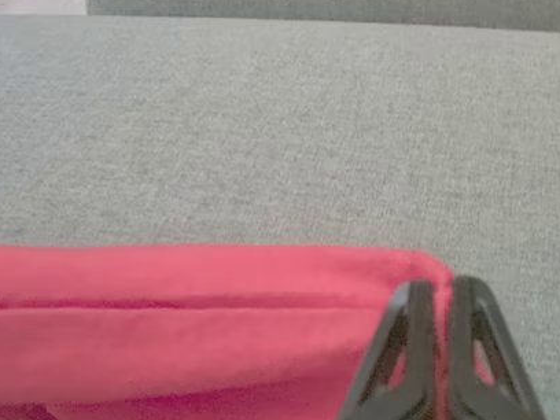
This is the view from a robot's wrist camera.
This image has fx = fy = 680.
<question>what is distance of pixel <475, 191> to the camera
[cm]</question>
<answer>22.2 cm.</answer>
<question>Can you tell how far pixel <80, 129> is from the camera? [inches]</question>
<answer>11.2 in.</answer>
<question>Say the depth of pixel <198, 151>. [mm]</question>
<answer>261 mm.</answer>
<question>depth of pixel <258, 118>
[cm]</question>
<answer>27.3 cm.</answer>
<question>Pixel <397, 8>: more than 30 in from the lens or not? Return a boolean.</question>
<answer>False</answer>
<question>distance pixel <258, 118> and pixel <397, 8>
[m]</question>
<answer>0.227 m.</answer>
